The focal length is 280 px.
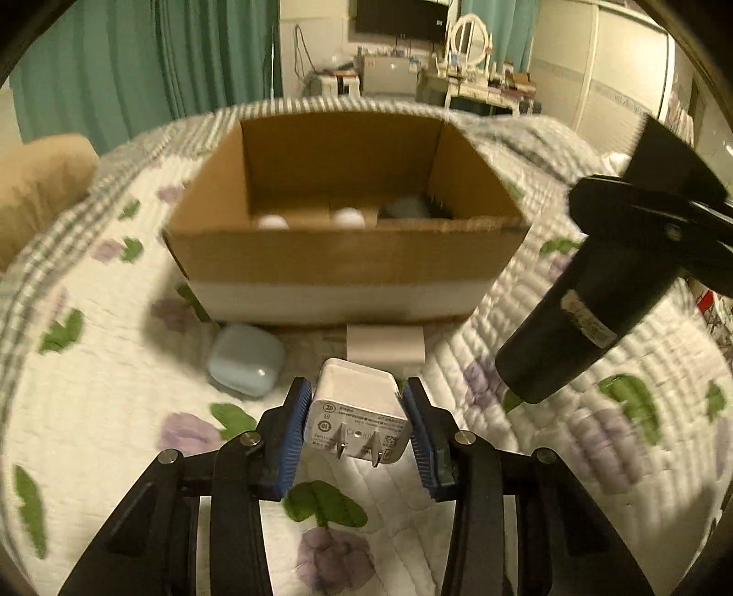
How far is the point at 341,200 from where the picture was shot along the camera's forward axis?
0.299 meters

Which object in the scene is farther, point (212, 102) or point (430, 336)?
point (212, 102)

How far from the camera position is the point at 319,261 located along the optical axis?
14.5 cm

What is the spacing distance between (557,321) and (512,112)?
255.5cm

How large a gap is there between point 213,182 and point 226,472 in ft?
0.667

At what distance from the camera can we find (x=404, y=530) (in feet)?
0.398

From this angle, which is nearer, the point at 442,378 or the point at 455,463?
the point at 455,463

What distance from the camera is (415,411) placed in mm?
94

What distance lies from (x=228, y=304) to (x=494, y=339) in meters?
0.201

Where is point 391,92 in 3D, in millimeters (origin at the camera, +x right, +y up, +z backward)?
(254, 1547, -1517)

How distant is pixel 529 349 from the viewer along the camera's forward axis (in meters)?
0.114

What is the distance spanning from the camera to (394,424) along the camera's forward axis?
9.4cm

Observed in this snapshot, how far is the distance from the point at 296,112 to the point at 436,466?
29.6 cm

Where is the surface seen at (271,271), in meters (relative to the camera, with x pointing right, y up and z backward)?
(-0.046, 0.023, -0.149)

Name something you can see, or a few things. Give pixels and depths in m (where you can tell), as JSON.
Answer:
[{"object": "black hair dryer", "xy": [609, 293]}, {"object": "quilted bed cover", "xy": [115, 403]}, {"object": "cardboard box", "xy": [339, 256], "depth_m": 0.144}, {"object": "white plug adapter", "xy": [355, 413], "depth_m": 0.093}]

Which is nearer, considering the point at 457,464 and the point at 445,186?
the point at 457,464

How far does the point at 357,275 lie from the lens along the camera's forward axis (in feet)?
0.513

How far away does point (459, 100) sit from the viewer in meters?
1.709
